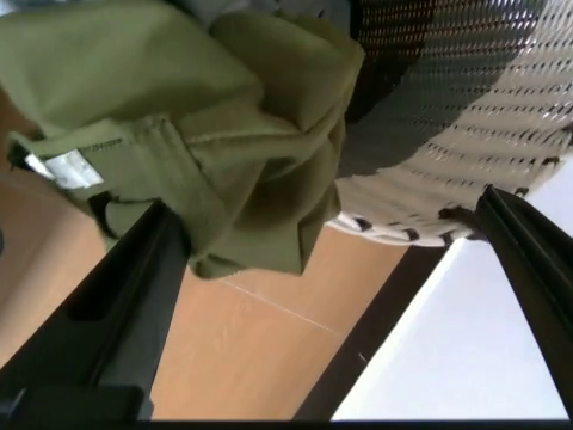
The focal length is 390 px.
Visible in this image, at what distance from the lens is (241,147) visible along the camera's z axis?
137mm

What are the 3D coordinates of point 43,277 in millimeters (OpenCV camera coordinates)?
(-349, 90, 579)

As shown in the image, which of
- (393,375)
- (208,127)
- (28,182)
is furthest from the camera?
(393,375)

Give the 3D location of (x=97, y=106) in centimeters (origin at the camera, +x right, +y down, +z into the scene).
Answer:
(-6.4, -3.7, 13.5)

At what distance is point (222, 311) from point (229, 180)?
58.6 centimetres

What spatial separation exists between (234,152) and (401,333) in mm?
684

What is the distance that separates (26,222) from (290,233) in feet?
1.735

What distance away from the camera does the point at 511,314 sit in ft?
1.963

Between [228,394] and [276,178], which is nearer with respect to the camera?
[276,178]

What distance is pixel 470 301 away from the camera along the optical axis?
0.656 metres

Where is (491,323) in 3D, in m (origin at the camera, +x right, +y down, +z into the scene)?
(0.339, 0.179, 0.618)

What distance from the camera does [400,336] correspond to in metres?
0.727

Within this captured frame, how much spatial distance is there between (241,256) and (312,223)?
34 millimetres

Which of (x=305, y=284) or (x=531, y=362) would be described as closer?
(x=531, y=362)

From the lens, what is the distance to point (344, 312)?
0.795m

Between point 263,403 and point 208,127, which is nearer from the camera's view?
point 208,127

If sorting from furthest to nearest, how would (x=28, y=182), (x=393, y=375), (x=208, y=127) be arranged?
(x=393, y=375), (x=28, y=182), (x=208, y=127)

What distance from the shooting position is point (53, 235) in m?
0.567

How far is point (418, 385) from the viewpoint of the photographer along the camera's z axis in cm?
66.6

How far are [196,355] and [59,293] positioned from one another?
0.814ft

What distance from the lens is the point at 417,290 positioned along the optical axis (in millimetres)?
739

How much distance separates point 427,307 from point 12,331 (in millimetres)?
680

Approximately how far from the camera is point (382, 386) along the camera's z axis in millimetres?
719
